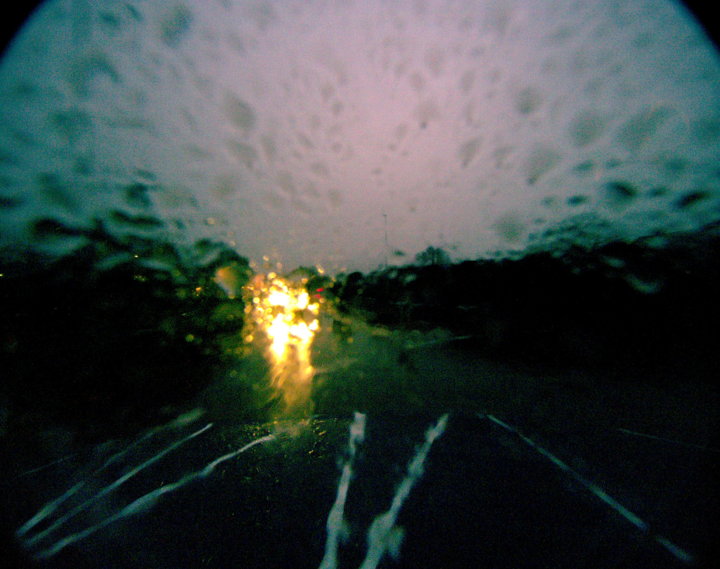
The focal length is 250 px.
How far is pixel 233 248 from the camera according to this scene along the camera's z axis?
107ft

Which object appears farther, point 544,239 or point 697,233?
point 544,239

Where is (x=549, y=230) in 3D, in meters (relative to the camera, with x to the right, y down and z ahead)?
(27.04, -8.16, 36.44)

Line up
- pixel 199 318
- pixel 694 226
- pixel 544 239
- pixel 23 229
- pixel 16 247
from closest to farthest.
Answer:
pixel 199 318 → pixel 16 247 → pixel 23 229 → pixel 694 226 → pixel 544 239

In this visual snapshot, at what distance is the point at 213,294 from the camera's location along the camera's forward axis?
21278 mm

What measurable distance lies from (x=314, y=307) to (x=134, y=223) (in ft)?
44.5

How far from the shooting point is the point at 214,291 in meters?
20.3

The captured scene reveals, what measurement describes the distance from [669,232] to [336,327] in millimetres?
60794

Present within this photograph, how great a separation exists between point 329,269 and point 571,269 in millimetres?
41293

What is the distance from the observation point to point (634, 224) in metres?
31.7

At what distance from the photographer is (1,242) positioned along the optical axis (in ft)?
37.8

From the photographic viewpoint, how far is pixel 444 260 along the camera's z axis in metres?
74.0

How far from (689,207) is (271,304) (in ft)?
125

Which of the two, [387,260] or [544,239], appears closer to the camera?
[387,260]

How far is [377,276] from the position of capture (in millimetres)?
29247

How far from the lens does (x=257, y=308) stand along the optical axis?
63.4 feet

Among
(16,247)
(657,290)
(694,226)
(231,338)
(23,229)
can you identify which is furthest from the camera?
(694,226)

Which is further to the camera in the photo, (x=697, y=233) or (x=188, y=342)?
(x=697, y=233)

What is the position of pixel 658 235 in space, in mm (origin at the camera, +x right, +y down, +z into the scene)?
(51121, -8964, 43509)

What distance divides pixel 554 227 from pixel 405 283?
27156mm

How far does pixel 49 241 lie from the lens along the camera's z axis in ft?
48.3

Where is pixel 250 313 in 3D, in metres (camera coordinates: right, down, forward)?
(-7.07, 1.68, 16.07)

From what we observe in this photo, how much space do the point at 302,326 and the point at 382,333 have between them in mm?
6803
